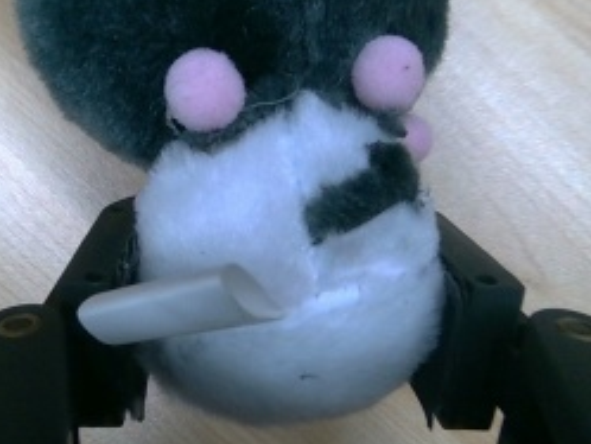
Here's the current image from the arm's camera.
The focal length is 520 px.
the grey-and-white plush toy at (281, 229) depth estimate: 6.0 centimeters
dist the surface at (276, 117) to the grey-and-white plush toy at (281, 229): 1.4 centimeters
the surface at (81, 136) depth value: 12.0 centimeters
